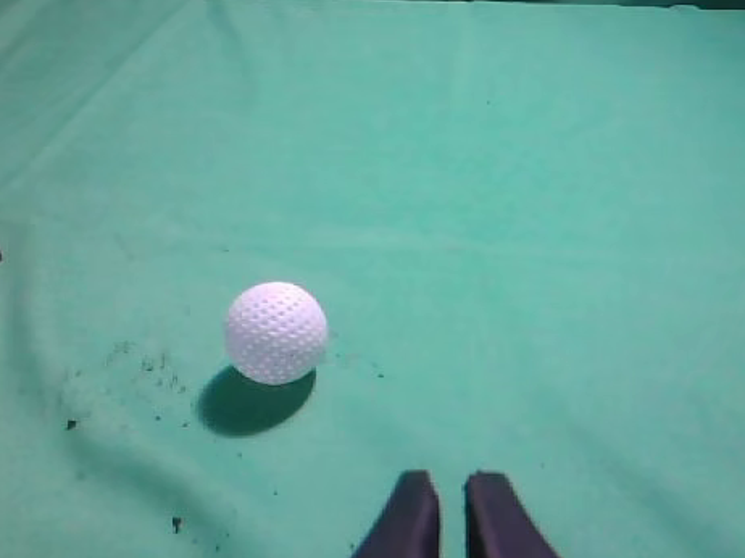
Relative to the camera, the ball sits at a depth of 12 inches.
